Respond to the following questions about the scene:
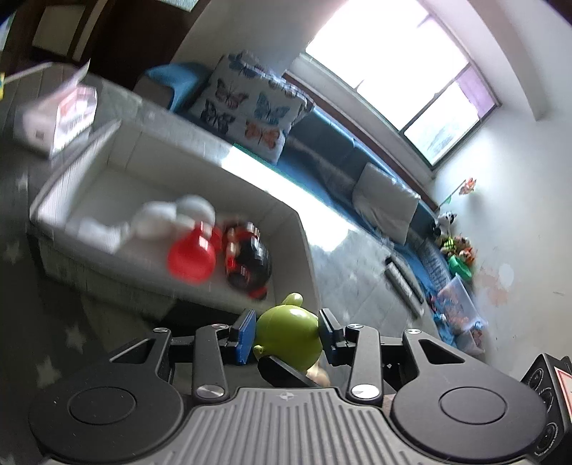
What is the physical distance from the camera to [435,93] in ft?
7.218

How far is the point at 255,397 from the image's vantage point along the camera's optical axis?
5.9 centimetres

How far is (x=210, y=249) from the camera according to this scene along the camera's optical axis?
0.816 ft

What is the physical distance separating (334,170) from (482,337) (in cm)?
175.8

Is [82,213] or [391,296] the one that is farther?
[391,296]

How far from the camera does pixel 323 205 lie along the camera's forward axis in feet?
2.113

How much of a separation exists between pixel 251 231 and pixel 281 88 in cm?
140.6

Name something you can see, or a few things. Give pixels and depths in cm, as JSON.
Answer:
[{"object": "open white rectangular storage box", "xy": [118, 143], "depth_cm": 26.0}, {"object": "black-and-red toy", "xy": [248, 265], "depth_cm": 27.9}, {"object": "glossy red ball-shaped toy", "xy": [191, 258], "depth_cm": 23.6}]

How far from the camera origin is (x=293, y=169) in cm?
160.5

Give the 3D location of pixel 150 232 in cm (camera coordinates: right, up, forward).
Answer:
(-13.6, 1.8, 23.6)

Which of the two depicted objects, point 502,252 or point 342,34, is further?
point 342,34

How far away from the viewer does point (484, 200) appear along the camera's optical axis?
79.23 inches

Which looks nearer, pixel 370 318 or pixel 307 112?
pixel 370 318

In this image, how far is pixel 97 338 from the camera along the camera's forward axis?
16.9 cm

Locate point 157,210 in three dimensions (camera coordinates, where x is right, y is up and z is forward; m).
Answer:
(-0.128, 0.039, 0.237)

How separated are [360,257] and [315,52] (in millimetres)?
2374

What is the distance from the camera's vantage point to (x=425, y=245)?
2.237 metres

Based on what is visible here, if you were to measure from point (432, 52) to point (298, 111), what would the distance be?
1944mm
